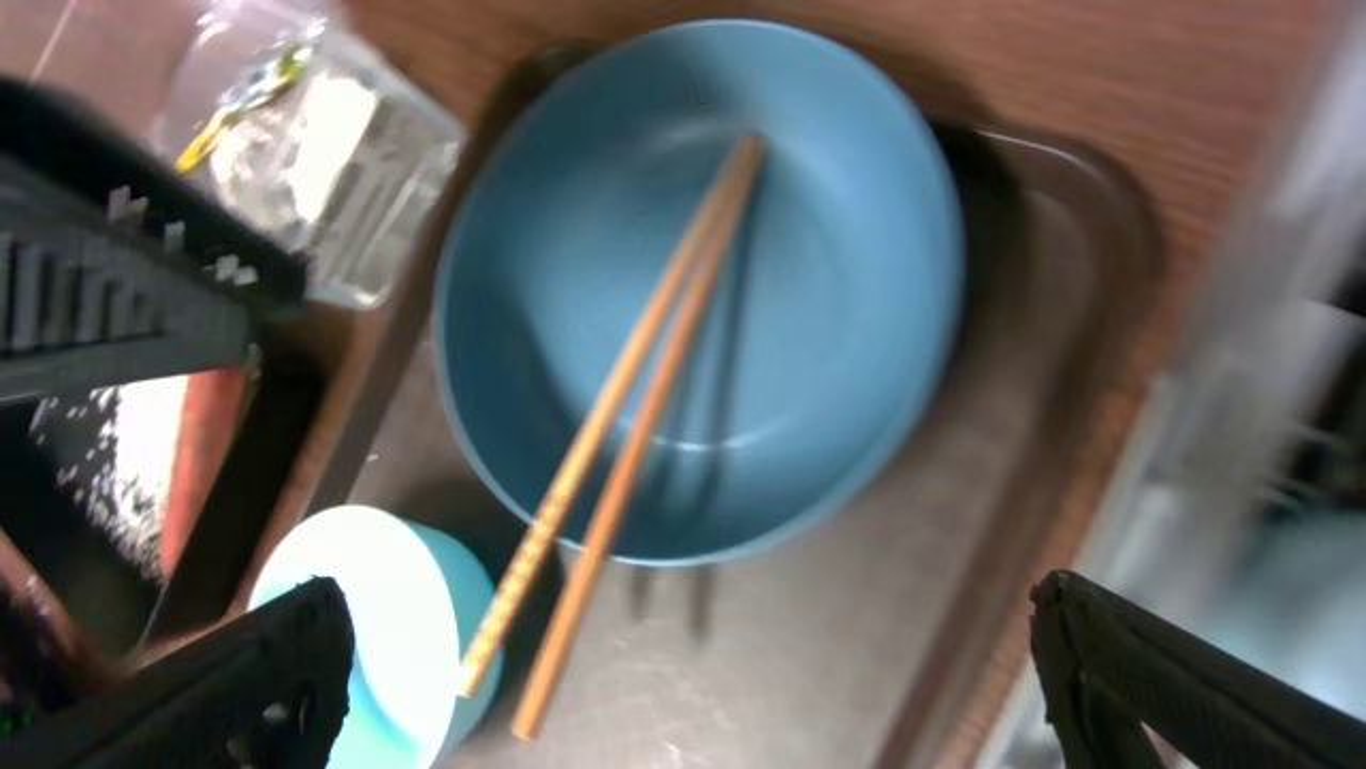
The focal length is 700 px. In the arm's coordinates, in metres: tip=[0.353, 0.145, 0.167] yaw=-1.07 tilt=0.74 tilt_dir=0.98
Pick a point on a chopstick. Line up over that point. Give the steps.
Chopstick: pixel (538, 537)
Going straight down, the gripper lands at: (865, 572)
Error right in the picture ~ -0.102 m
Error up in the picture ~ 0.012 m
Picture right, in the arm's axes = (cos(yaw), sin(yaw)) = (cos(-1.07), sin(-1.07)) = (0.480, -0.877)
Picture up, in the arm's axes = (-sin(yaw), cos(yaw)) = (0.877, 0.480)
Move = error right * picture right + error up * picture up = -0.102 * (0.480, -0.877) + 0.012 * (0.877, 0.480) = (-0.038, 0.095) m
New position = tip + move = (0.353, 0.145) + (-0.038, 0.095) = (0.315, 0.240) m
Length of the move = sqrt((-0.038)**2 + 0.095**2) = 0.102 m
Lined up before moving (within 0.02 m)? 0.102 >= 0.02, so no
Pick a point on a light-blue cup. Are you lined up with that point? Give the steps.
Light-blue cup: pixel (363, 554)
Going straight down, the gripper lands at: (865, 572)
Error right in the picture ~ -0.229 m
Error up in the picture ~ 0.002 m
Picture right, in the arm's axes = (cos(yaw), sin(yaw)) = (cos(-1.07), sin(-1.07)) = (0.480, -0.877)
Picture up, in the arm's axes = (-sin(yaw), cos(yaw)) = (0.877, 0.480)
Move = error right * picture right + error up * picture up = -0.229 * (0.480, -0.877) + 0.002 * (0.877, 0.480) = (-0.108, 0.202) m
New position = tip + move = (0.353, 0.145) + (-0.108, 0.202) = (0.245, 0.347) m
Length of the move = sqrt((-0.108)**2 + 0.202**2) = 0.229 m
Lined up (within 0.02 m)? 0.229 >= 0.02, so no
